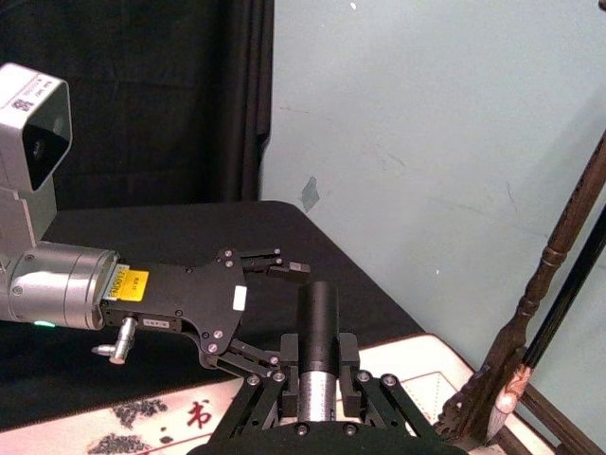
(1) Which is nearer to us in this shot, the marker located at <319, 328> or the spot at <470, 127>?
Solution: the marker located at <319, 328>
(2) distance from camera to the spot at <542, 100> in mm?
Solution: around 340 mm
(3) Length of the straight line joining the spot at <542, 100> and the marker located at <319, 328> in mm?
Solution: around 321 mm
(4) Report the depth value at the spot at <113, 304>. In mm, please.
Solution: around 255 mm
(5) distance from the spot at <143, 227> to the spot at <113, 304> in mm?
Solution: around 398 mm
(6) Could you check which is nearer to the camera, the spot at <82, 384> or the spot at <143, 227>?
Solution: the spot at <82, 384>
(7) please estimate depth for the spot at <65, 175>
In mm, please.
Solution: around 730 mm
(8) How far away does the spot at <84, 156> sit from the point where this was shot in mm?
Solution: around 737 mm
